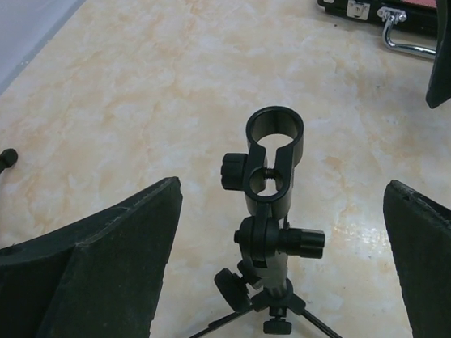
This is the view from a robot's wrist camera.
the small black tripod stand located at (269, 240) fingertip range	0.9 in
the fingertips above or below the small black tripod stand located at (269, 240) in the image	above
